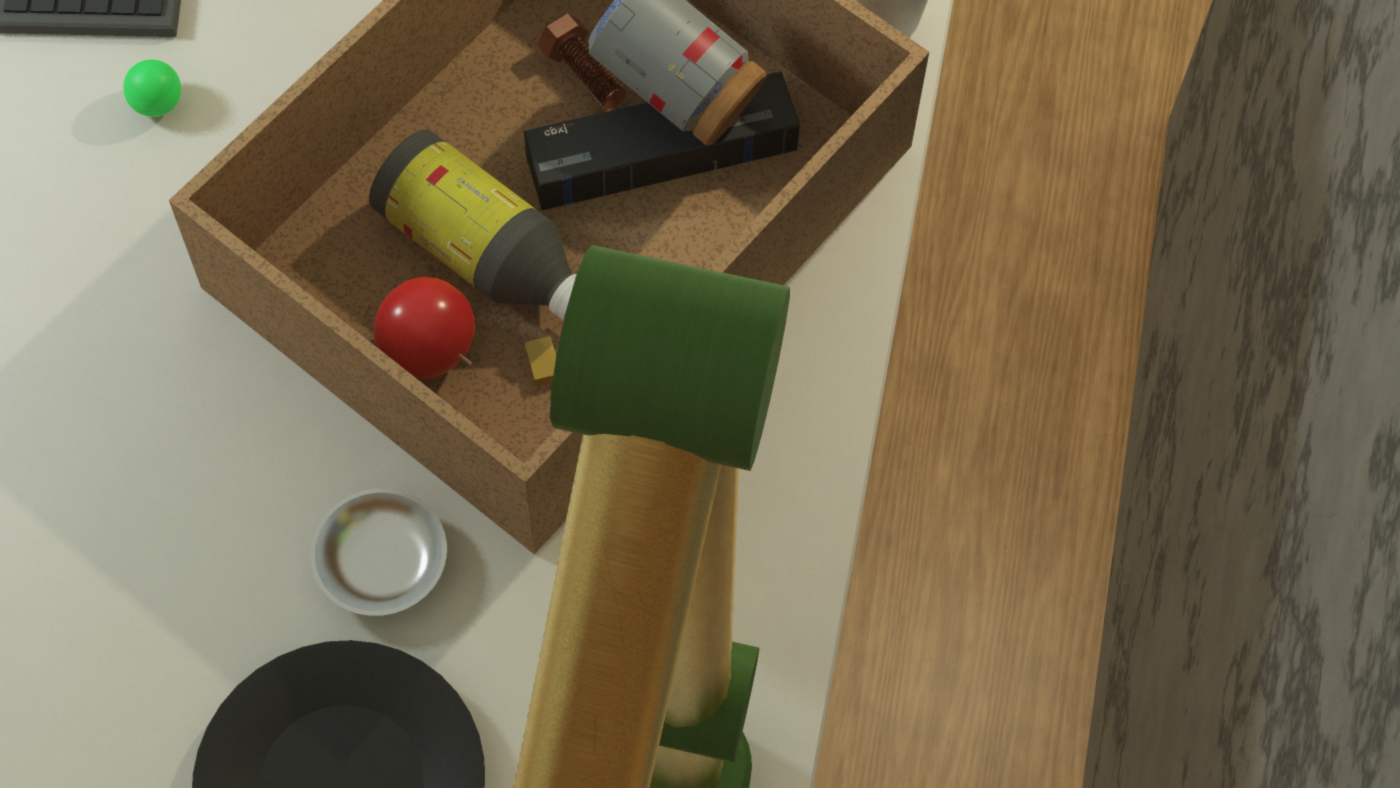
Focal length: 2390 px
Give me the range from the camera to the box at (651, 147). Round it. 1.6m.
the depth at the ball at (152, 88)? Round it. 1.6m.
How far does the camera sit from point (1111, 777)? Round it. 2.2m.
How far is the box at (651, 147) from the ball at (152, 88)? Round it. 0.3m.
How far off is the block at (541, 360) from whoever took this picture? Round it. 1.6m.
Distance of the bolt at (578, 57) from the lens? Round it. 1.7m.
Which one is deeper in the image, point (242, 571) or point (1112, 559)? Point (1112, 559).
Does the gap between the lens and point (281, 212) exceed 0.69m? Yep.
